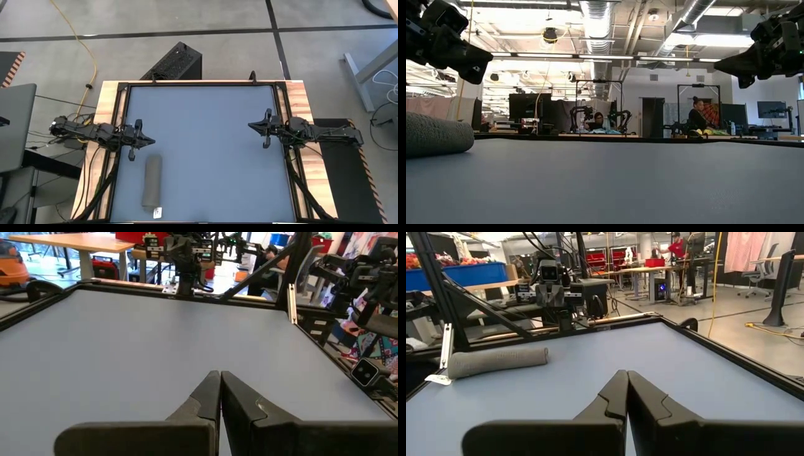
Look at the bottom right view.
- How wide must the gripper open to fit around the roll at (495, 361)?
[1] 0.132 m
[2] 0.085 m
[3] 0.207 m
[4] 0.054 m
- 4
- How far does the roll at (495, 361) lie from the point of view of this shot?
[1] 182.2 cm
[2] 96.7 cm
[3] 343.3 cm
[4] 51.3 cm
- 4
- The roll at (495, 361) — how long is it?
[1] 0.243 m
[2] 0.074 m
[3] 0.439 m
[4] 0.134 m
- 1
